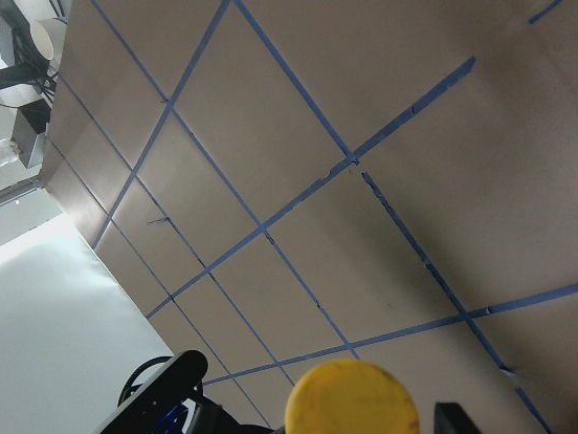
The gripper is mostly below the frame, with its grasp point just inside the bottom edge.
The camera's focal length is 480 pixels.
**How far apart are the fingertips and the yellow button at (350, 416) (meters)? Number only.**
0.021

